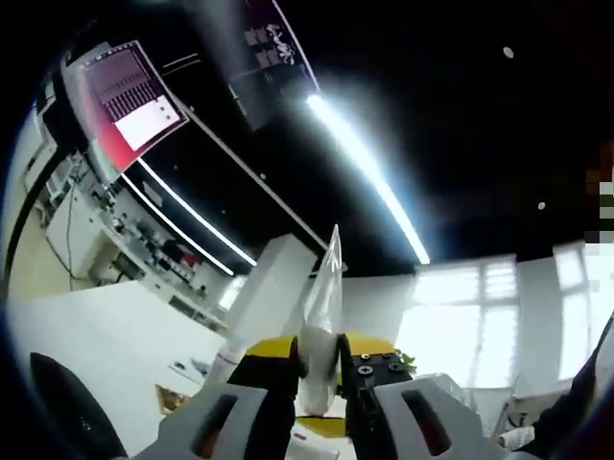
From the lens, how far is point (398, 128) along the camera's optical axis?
5.270 feet

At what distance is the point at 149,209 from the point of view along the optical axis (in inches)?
156.94

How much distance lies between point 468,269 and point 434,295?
2.103 feet

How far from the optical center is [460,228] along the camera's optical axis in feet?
7.032

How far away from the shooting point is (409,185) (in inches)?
80.34

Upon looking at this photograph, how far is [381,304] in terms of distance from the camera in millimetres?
2924

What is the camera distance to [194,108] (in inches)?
80.09

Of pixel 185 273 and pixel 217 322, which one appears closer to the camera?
pixel 217 322

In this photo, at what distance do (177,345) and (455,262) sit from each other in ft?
10.532

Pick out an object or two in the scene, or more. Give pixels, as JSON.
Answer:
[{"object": "slim translucent tube", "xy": [324, 307]}]

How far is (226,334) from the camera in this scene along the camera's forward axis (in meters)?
2.542

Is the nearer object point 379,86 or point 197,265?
point 379,86

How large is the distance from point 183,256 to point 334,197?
161.79 inches

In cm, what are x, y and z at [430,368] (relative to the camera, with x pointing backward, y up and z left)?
(-178.5, -149.7, -135.0)

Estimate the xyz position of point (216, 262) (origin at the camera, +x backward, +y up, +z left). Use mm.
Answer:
(-5097, -543, 2753)

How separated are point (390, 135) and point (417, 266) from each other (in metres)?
2.080

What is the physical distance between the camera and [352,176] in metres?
2.275

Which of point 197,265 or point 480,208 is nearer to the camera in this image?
point 480,208
